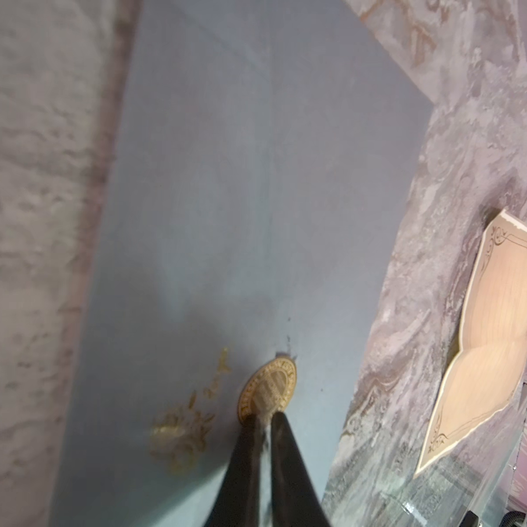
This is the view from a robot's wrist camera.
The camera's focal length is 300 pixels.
Q: I'm aiming for the paper near 507,295: left or right from here? Format: JSON
A: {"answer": "right"}
Q: Quick one: depth of the paper near 507,295, in centimeters? Format: JSON
A: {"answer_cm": 24.3}
Q: What's the approach-axis offset to the round gold emblem near 267,392 from the fingertips, in centimeters? Format: JSON
A: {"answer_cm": 0.6}
Q: In the wrist camera image, what side-to-side and up-down translation aligns the tool tip with the round gold emblem near 267,392, in centimeters? Format: JSON Use signs: + is left and up.
A: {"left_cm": -0.1, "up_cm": 0.7}
